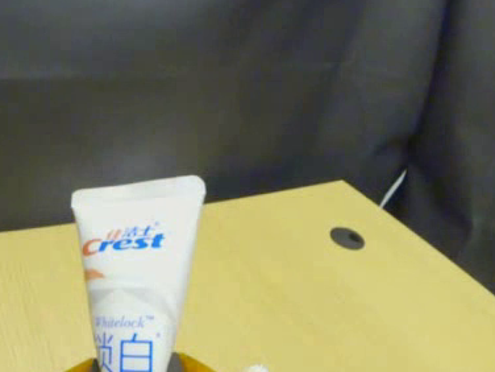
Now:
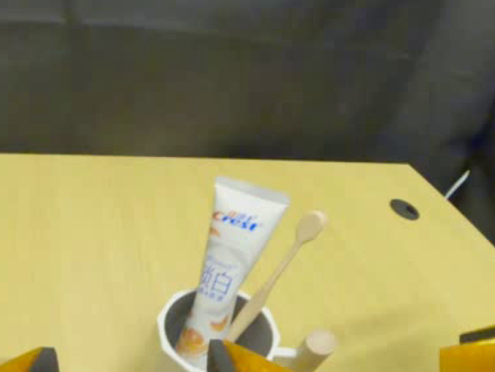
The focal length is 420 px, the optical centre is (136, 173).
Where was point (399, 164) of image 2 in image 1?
[332, 182]
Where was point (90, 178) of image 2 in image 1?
out of view
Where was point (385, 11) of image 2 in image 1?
[301, 20]
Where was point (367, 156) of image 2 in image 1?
[296, 181]
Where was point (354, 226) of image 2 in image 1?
[294, 268]
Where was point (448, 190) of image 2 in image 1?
[384, 197]
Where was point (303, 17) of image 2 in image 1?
[208, 40]
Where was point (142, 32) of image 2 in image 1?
[21, 80]
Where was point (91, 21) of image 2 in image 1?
out of view
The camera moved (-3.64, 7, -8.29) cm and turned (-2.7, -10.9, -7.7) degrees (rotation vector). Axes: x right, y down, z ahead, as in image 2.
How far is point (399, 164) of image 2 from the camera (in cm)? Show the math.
Match in image 1: (332, 182)
Lens distortion: too large to triangulate
Depth: about 76.3 cm
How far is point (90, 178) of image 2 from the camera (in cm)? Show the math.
Match in image 1: out of view, so can't triangulate
Depth: about 59.5 cm
